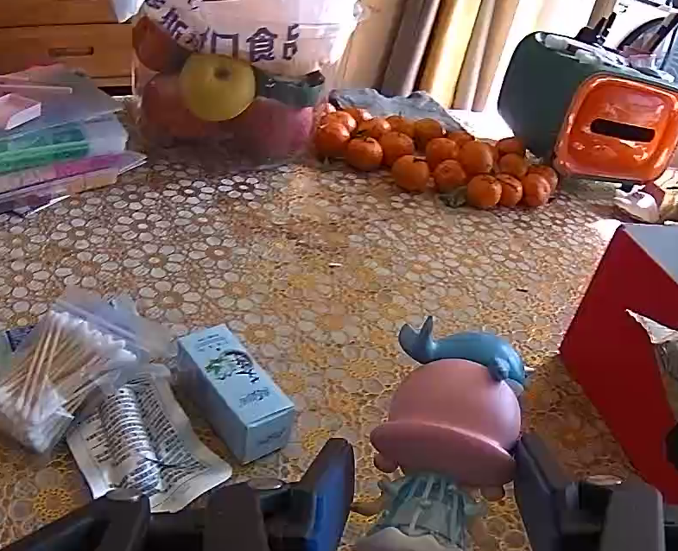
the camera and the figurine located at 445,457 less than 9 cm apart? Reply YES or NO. NO
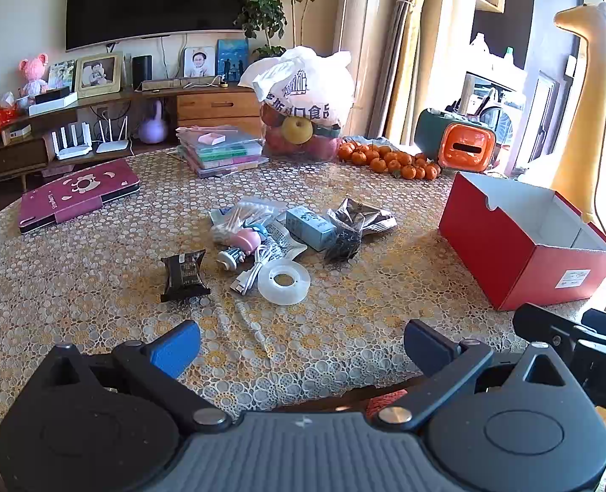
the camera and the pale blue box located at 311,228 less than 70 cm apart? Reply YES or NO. YES
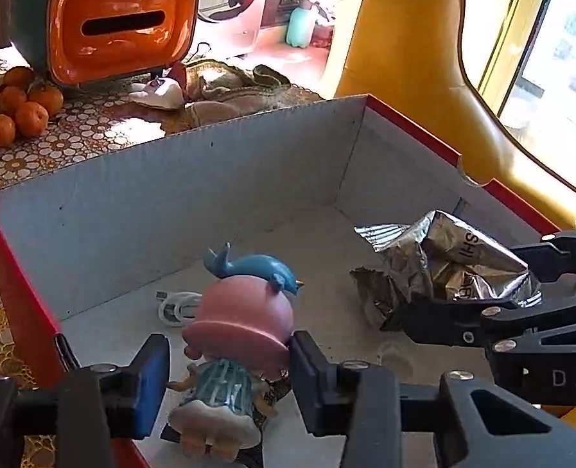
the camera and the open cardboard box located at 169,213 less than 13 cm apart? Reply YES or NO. NO
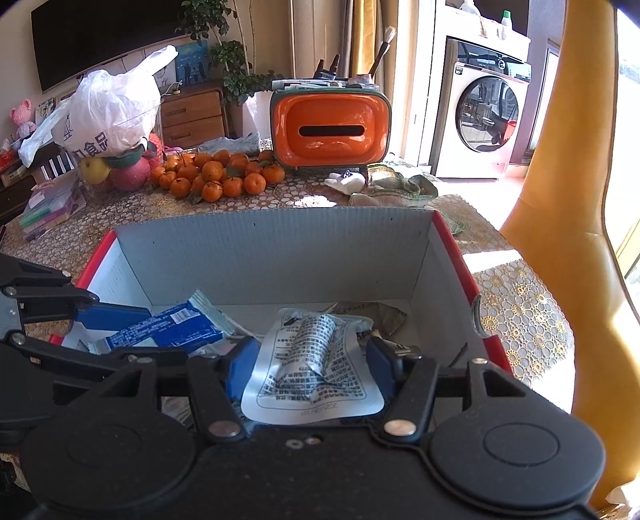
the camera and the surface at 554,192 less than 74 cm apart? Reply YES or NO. YES
